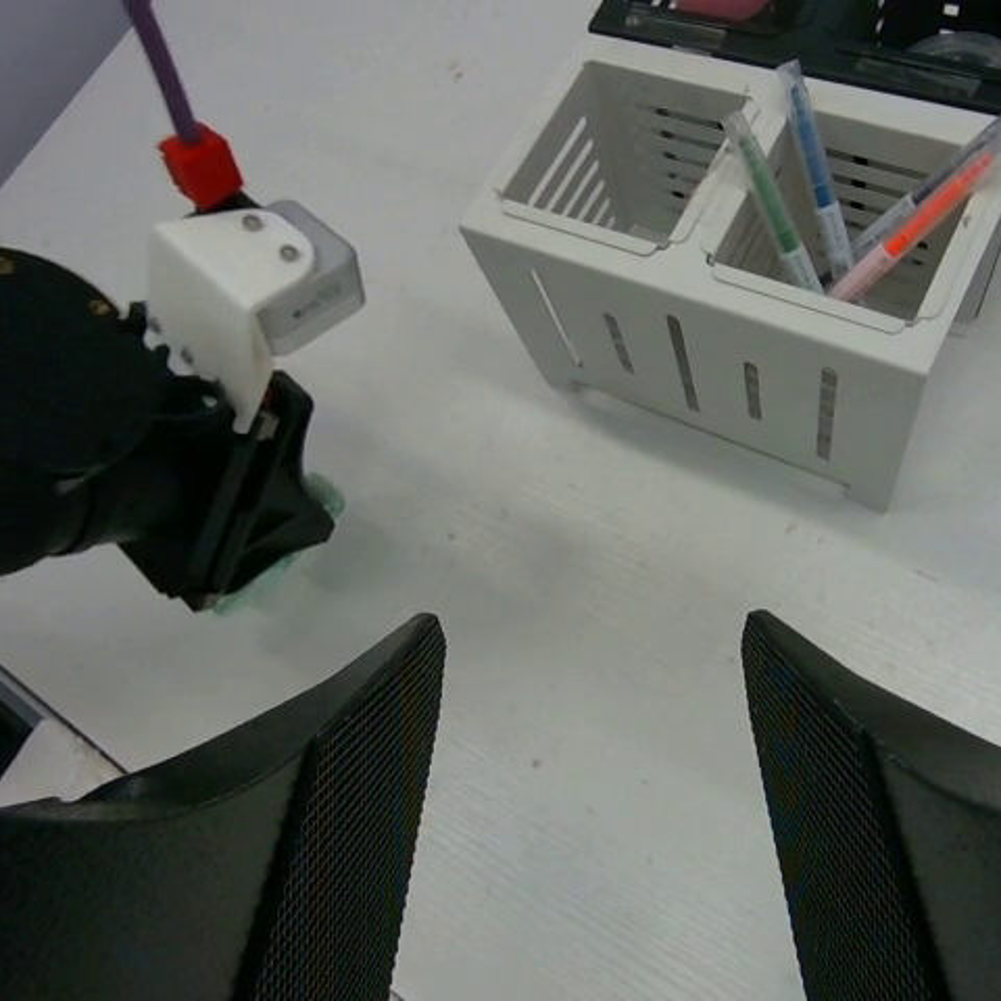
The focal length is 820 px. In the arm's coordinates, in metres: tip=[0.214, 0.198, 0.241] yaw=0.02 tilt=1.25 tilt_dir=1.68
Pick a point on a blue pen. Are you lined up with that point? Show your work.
Blue pen: at (795, 88)
Spot straight below the gripper: (729, 737)
Error right in the image ≈ 0.050 m
Error up in the image ≈ 0.213 m
Image right, in the arm's axes = (cos(yaw), sin(yaw)) = (cos(0.02), sin(0.02)) = (1.000, 0.020)
Image up, in the arm's axes = (-sin(yaw), cos(yaw)) = (-0.020, 1.000)
Move = error right × image right + error up × image up = 0.050 × (1.000, 0.020) + 0.213 × (-0.020, 1.000) = (0.046, 0.214) m
New position = tip + move = (0.214, 0.198) + (0.046, 0.214) = (0.260, 0.412) m
Length of the move = √(0.046² + 0.214²) = 0.219 m
Lined up (within 0.02 m)? 0.219 ≥ 0.02, so no
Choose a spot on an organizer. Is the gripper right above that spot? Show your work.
Organizer: at (632, 245)
Spot straight below the gripper: (729, 737)
Error right in the image ≈ -0.013 m
Error up in the image ≈ 0.161 m
Image right, in the arm's axes = (cos(yaw), sin(yaw)) = (cos(0.02), sin(0.02)) = (1.000, 0.020)
Image up, in the arm's axes = (-sin(yaw), cos(yaw)) = (-0.020, 1.000)
Move = error right × image right + error up × image up = -0.013 × (1.000, 0.020) + 0.161 × (-0.020, 1.000) = (-0.016, 0.161) m
New position = tip + move = (0.214, 0.198) + (-0.016, 0.161) = (0.198, 0.359) m
Length of the move = √((-0.016)² + 0.161²) = 0.162 m
Lined up (within 0.02 m)? 0.162 ≥ 0.02, so no
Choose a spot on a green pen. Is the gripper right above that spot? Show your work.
Green pen: at (766, 192)
Spot straight below the gripper: (729, 737)
Error right in the image ≈ 0.037 m
Error up in the image ≈ 0.175 m
Image right, in the arm's axes = (cos(yaw), sin(yaw)) = (cos(0.02), sin(0.02)) = (1.000, 0.020)
Image up, in the arm's axes = (-sin(yaw), cos(yaw)) = (-0.020, 1.000)
Move = error right × image right + error up × image up = 0.037 × (1.000, 0.020) + 0.175 × (-0.020, 1.000) = (0.034, 0.176) m
New position = tip + move = (0.214, 0.198) + (0.034, 0.176) = (0.248, 0.374) m
Length of the move = √(0.034² + 0.176²) = 0.179 m
Lined up (within 0.02 m)? 0.179 ≥ 0.02, so no
